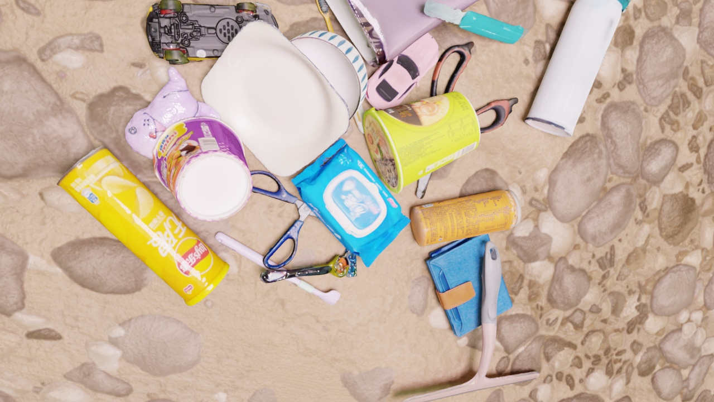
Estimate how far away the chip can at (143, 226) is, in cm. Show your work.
Edges: (76, 162), (213, 288)
Real size across the line of sight ≈ 22.9 cm
Apparent size = √((213 − 76)² + (288 − 162)²) = 186 px
Focal length ≈ 510 px
Distance = focal length × real size / apparent size = 510 × 22.9 / 186 = 62.8 cm
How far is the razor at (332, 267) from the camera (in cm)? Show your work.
Edges: (260, 274), (356, 266)
Real size across the line of sight ≈ 12.9 cm
Apparent size = √((356 − 260)² + (274 − 266)²) = 96 px
Distance = focal length × real size / apparent size = 510 × 12.9 / 96 = 68.5 cm
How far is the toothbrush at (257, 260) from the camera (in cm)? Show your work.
Edges: (214, 237), (337, 300)
Real size across the line of sight ≈ 18.8 cm
Apparent size = √((337 − 214)² + (300 − 237)²) = 138 px
Distance = focal length × real size / apparent size = 510 × 18.8 / 138 = 69.5 cm
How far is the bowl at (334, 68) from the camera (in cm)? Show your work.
Edges: (297, 36), (356, 112)
Real size across the line of sight ≈ 11.9 cm
Apparent size = √((356 − 297)² + (112 − 36)²) = 96 px
Distance = focal length × real size / apparent size = 510 × 11.9 / 96 = 63.2 cm
